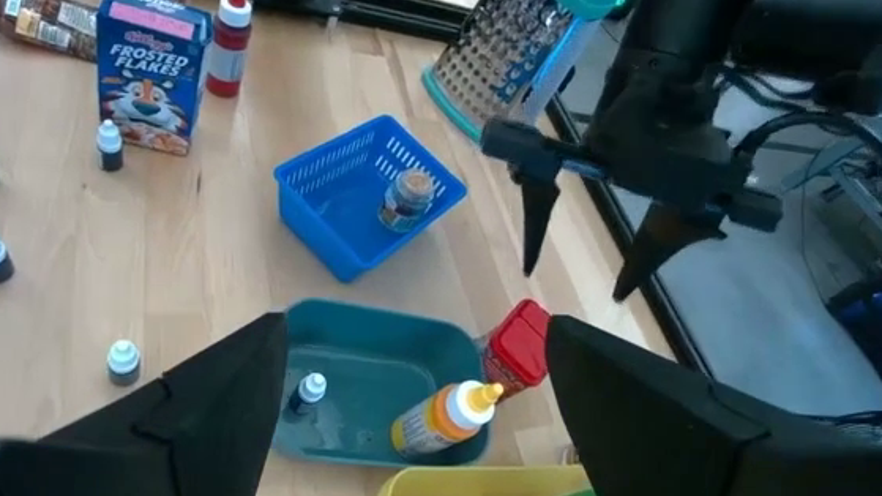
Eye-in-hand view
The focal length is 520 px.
To line the gripper up with the red bottle @ column 234, row 15, it needs to move 0.13 m left.
Measured along the approach axis, the fingertips are short of the jar @ column 409, row 201 by 0.35 m.
The Euclidean distance from the gripper fingertips to the teal tray @ column 363, row 362 is 0.31 m.
In my own camera frame, to point at the red bottle @ column 234, row 15 I have to go up.
Measured along the approach axis, the fingertips are short of the red bottle @ column 234, row 15 by 0.40 m.
